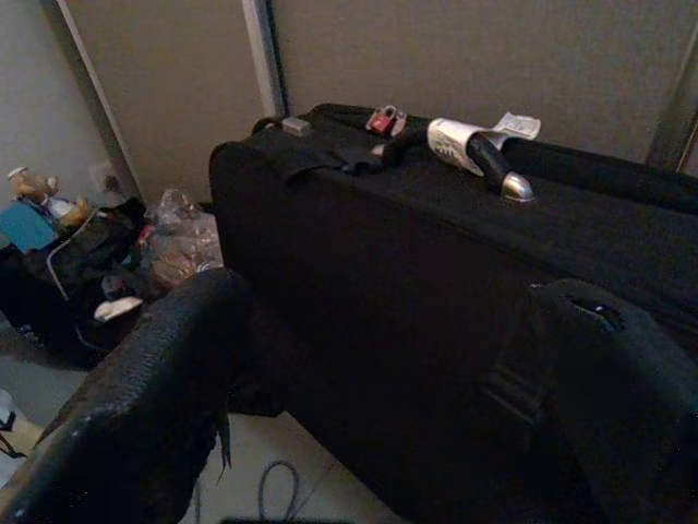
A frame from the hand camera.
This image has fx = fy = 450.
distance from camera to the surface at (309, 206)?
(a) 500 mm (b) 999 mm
a
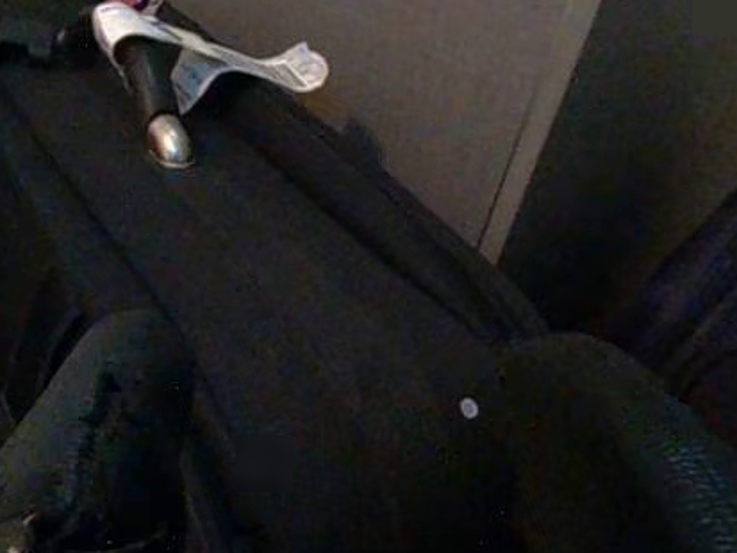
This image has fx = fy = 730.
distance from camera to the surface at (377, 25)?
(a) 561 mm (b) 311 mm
a
